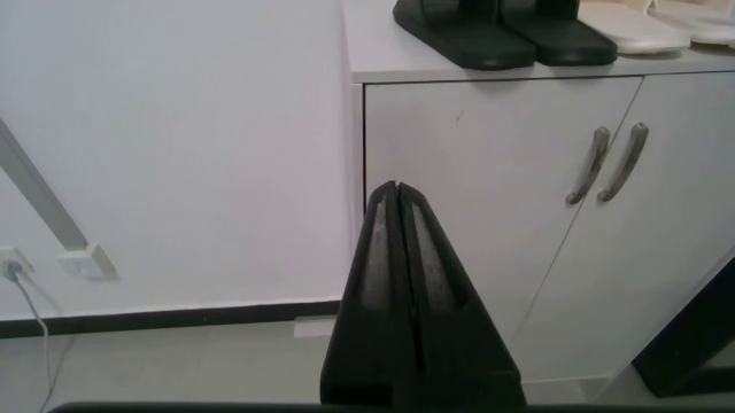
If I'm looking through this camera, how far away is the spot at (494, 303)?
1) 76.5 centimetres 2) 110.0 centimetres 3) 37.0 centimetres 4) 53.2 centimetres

4

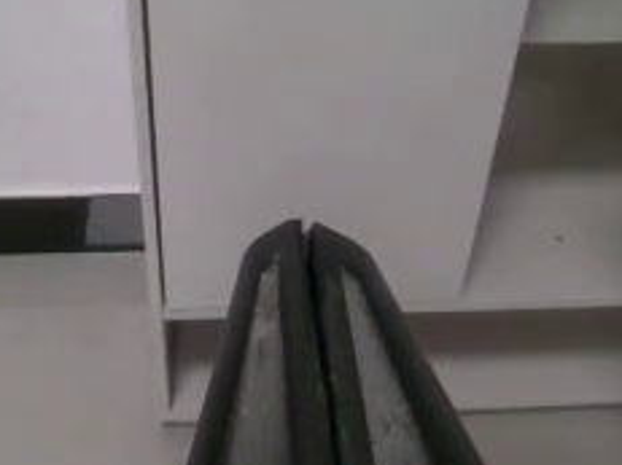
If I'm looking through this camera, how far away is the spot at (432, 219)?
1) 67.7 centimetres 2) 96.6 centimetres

1

